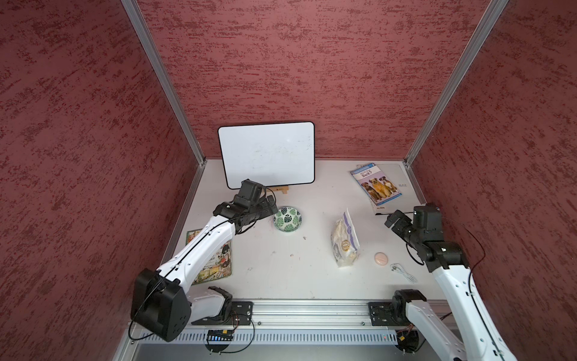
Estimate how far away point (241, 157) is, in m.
0.973
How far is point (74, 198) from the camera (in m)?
0.552
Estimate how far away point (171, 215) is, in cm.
99.1
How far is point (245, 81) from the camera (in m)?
0.924
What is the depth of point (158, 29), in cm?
78.2
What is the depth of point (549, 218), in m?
0.578
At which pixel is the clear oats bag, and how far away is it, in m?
(346, 245), 0.767 m
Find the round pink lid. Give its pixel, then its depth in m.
(381, 258), 0.871 m
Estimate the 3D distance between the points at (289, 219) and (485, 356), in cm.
70.8
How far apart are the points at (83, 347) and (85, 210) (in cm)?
36.4
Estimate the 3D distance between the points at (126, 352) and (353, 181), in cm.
108.1
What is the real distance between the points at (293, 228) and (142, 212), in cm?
57.5
